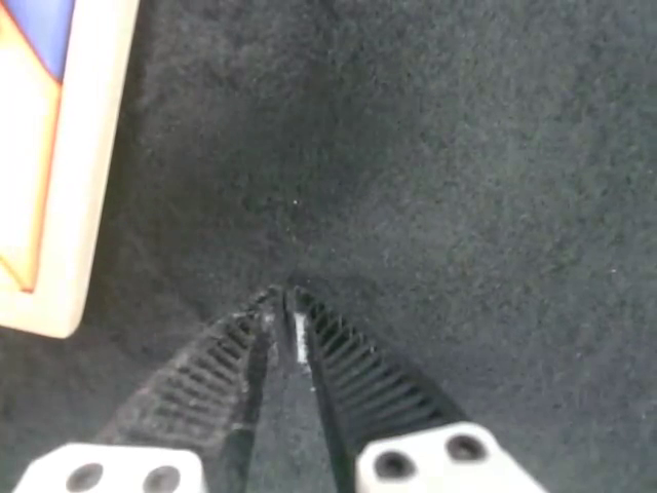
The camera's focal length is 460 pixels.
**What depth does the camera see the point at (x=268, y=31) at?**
roughly 4.3 inches

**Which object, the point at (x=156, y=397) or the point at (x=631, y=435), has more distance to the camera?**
the point at (x=631, y=435)

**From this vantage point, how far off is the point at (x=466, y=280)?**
roughly 4.9 inches

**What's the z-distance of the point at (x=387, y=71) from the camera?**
roughly 4.4 inches

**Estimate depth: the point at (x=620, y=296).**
roughly 5.0 inches

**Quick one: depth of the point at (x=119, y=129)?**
roughly 4.5 inches

